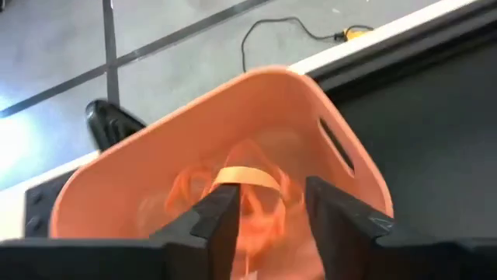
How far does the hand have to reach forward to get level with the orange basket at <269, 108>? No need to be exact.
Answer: 5 centimetres
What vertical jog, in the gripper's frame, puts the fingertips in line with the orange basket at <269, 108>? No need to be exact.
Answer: 2 centimetres up
